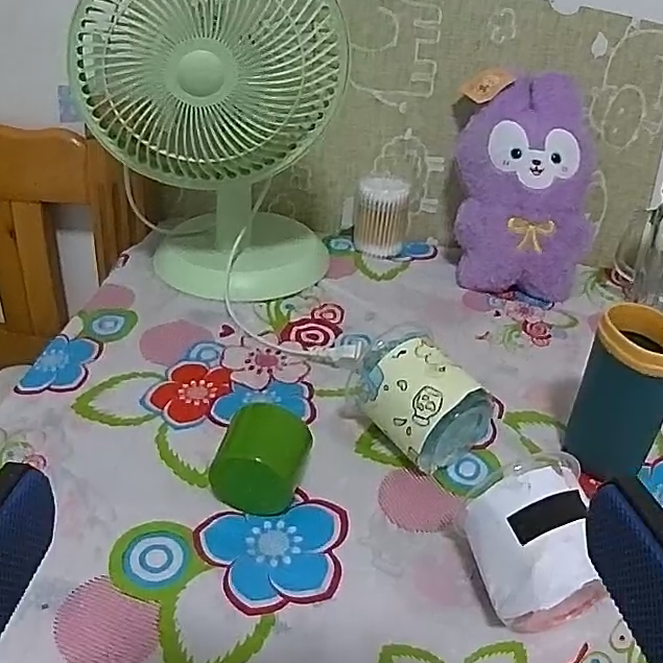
Query: If the photo were cut along a vertical line running between the small green cup seen at (259, 459) and the purple plush toy seen at (526, 148), which piece would hold the small green cup seen at (259, 459), the right or left one?
Result: left
Query: If this photo were rotated 90 degrees counterclockwise, would the purple plush toy seen at (526, 148) be below or above the green desk fan seen at (207, 54)?
Result: above
Query: If a lid made to fit the purple plush toy seen at (526, 148) were put over the small green cup seen at (259, 459), would it be too small?
Result: no
Query: If held right in front of the wrist camera, which would block more of the view, the purple plush toy seen at (526, 148) or the small green cup seen at (259, 459)?
Result: the purple plush toy
Query: If the photo is trimmed a little at a time from the top, which of the small green cup seen at (259, 459) or the purple plush toy seen at (526, 148) gets cut off first?
Result: the purple plush toy
Query: Trimming the picture strip by strip from its bottom, does the green desk fan seen at (207, 54) survive longer than the small green cup seen at (259, 459)?
Result: yes
